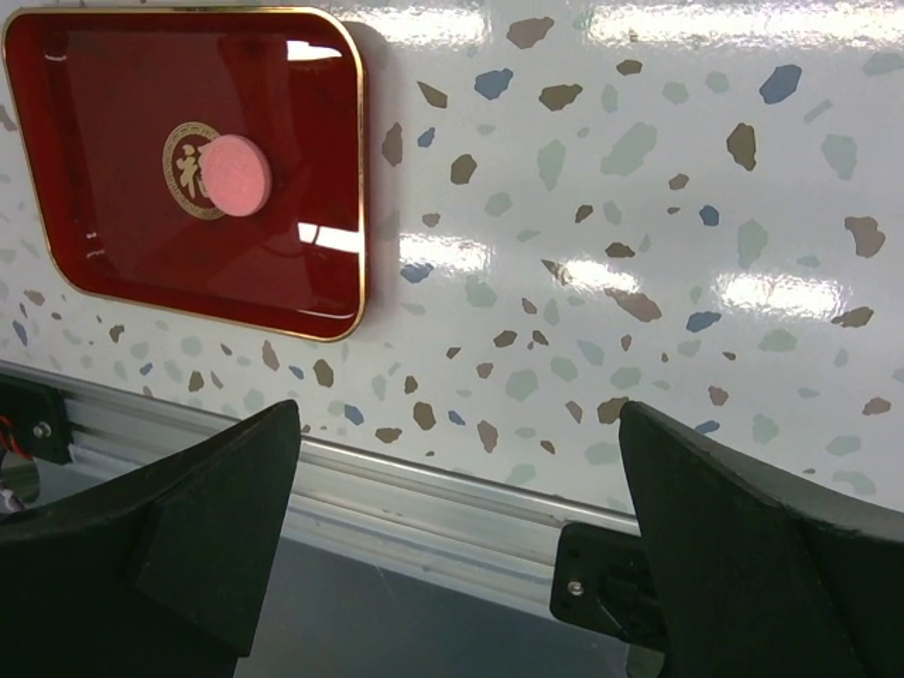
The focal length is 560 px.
Operator: If arms enter from the left and right edges of the photo and the nearer arm always does the grasp, should the right arm take the red tray at (123, 92)?
Robot: no
Operator: Which side edge of the frame is the red tray at (123, 92) closest to: left or right?
Robot: left
Operator: To push the pink cookie off the nearer of the photo's left and right edges, which side of it do I poke, right or left?
Robot: right
